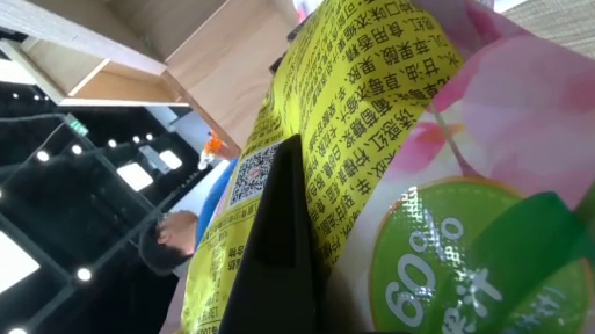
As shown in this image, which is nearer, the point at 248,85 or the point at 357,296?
the point at 357,296

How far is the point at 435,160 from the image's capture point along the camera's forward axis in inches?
2.61

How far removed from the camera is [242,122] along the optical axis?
2.532 ft

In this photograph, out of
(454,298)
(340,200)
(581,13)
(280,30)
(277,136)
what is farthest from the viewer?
(280,30)

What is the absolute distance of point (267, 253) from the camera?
84 millimetres

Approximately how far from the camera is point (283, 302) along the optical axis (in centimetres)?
7.3

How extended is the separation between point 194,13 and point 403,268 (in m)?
0.728

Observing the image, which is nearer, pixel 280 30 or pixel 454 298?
pixel 454 298

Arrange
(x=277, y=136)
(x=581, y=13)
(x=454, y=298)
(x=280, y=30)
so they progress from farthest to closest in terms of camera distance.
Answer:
1. (x=280, y=30)
2. (x=581, y=13)
3. (x=277, y=136)
4. (x=454, y=298)

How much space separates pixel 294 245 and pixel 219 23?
0.712 meters

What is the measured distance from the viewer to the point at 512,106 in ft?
0.204

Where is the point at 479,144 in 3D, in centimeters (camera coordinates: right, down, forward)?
(3.0, -0.4, 6.3)

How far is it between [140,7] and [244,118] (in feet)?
0.906

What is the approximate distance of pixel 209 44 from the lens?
72.5cm

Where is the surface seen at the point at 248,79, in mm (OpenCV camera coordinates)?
(-98, -175, 751)

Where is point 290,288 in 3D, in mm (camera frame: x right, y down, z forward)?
(-1, 24, 76)

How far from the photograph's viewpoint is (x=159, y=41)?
69.7 centimetres

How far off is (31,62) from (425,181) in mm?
828

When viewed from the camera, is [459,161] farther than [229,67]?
No

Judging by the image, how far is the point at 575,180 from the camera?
0.055 m

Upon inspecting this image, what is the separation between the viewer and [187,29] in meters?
0.700

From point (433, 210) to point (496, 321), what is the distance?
19 millimetres
